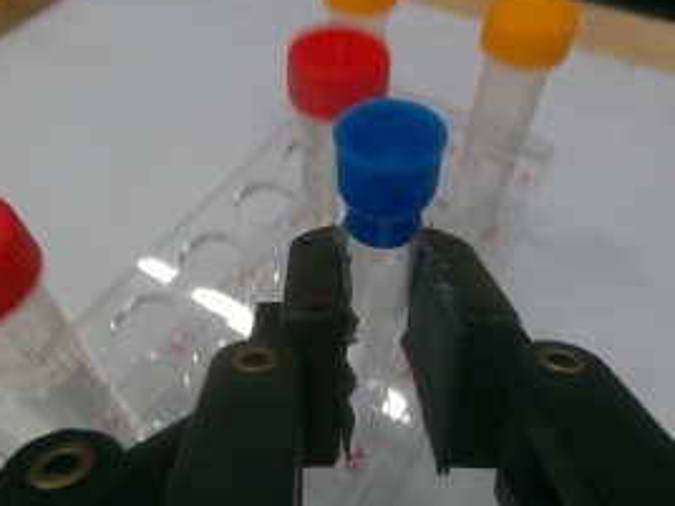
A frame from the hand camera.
- distance from camera to the spot at pixel [499, 333]?
[A] 7.4 centimetres
[B] 1.3 centimetres
[C] 2.4 centimetres
[D] 4.2 centimetres
- A
- Does the spot at pixel [154, 348] fall at a range of less than 8 centimetres from the camera?
[A] Yes
[B] No
- B
- Length of the straight line joining the spot at pixel [64, 383] and the spot at pixel [499, 333]?
[A] 8.0 centimetres
[B] 3.9 centimetres
[C] 16.4 centimetres
[D] 1.9 centimetres
- A
